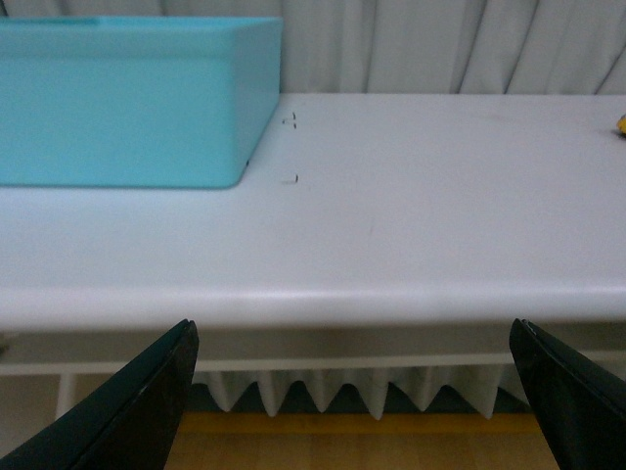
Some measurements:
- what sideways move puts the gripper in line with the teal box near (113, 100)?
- Left by 6.0 inches
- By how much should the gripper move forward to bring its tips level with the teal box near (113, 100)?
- 8.5 inches
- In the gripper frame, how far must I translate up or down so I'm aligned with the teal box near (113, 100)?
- Up by 0.7 inches
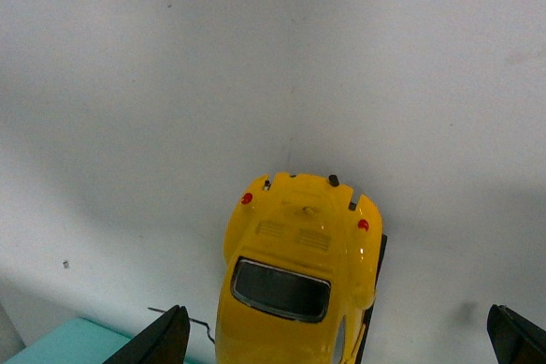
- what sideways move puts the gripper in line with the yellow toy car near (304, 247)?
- Left by 0.3 inches
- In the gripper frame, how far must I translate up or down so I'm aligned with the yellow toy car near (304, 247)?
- Up by 0.8 inches
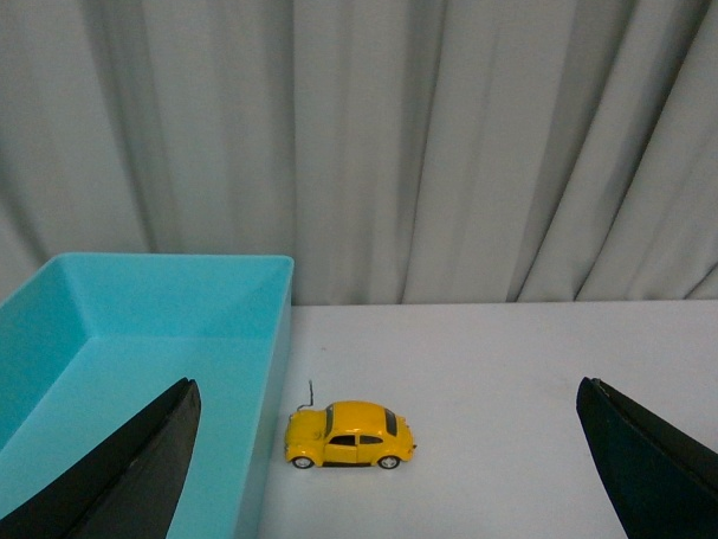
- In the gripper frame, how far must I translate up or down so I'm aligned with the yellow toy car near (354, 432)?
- Down by 8.4 inches
